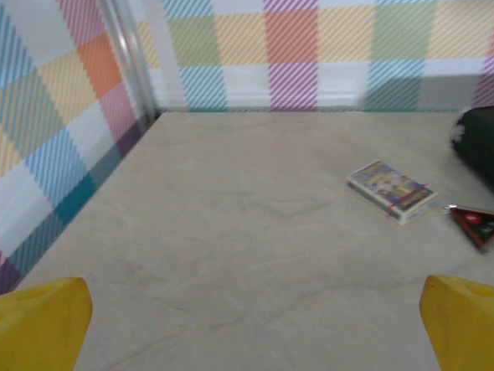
Question: Say whether the arm needs to shift left or right to align with the black case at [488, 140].
Answer: Right

Question: Please estimate how far the black case lies ahead of the gripper tips along its pointing axis.
Answer: 287 mm

